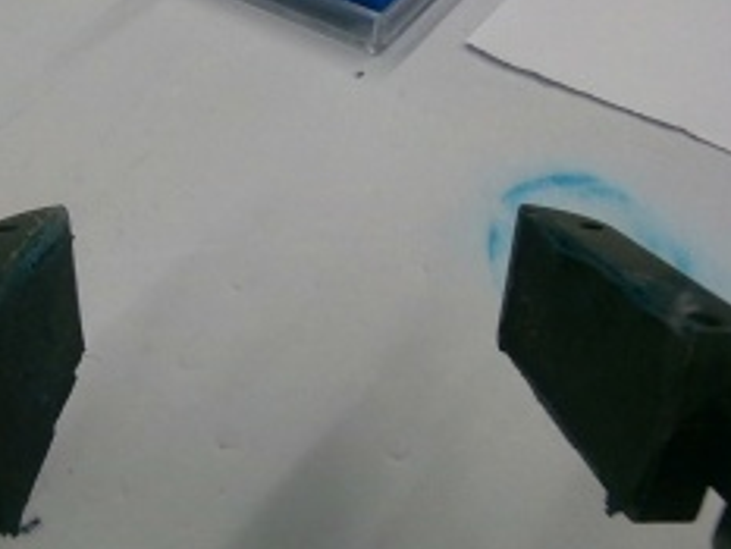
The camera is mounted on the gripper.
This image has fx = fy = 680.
Next: pixel (475, 227) or pixel (164, 73), which is closer to the camera?
Pixel (475, 227)
Next: pixel (318, 117) or pixel (10, 509), which is closer to the camera?
Pixel (10, 509)
Next: pixel (95, 519) or pixel (644, 51), which is closer to the camera?
Pixel (95, 519)
Report the depth value at pixel (309, 218).
17.5 cm
Give an estimate of the distance between pixel (318, 117) and pixel (644, 51).
9.7 cm
